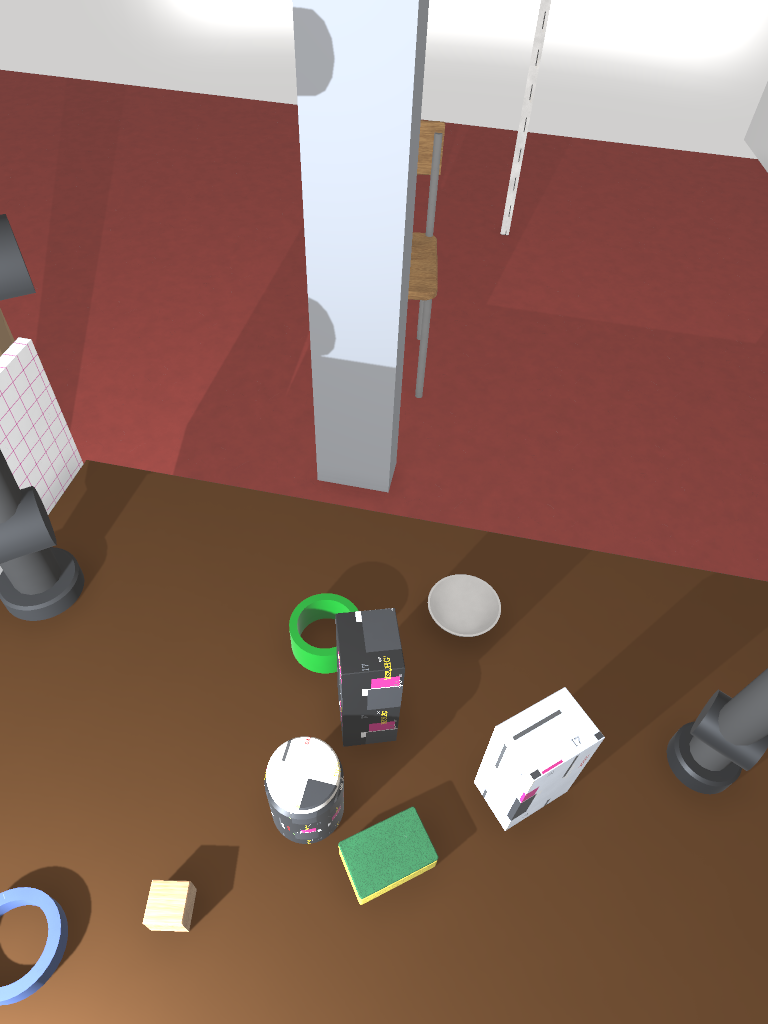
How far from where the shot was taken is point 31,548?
881 millimetres

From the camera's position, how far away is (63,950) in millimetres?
711

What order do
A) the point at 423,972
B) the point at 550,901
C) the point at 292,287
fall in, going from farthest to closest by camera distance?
the point at 292,287
the point at 550,901
the point at 423,972

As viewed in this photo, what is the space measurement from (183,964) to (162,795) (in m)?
0.18

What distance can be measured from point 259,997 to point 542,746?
38.1cm

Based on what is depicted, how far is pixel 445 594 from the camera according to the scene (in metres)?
1.01

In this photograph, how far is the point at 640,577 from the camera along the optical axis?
1.05 metres

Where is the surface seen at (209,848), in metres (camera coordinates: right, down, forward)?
(-0.199, 0.383, 0.783)

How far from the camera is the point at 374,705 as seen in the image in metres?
0.79

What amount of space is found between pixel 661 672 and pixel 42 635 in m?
0.86

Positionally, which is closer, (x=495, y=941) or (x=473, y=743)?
(x=495, y=941)

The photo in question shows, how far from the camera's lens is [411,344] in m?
2.90

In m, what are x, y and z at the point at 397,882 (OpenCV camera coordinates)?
(0.015, 0.403, 0.748)

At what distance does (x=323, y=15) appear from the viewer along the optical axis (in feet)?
4.41

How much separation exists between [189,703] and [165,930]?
25.7 centimetres

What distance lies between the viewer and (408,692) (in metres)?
0.92
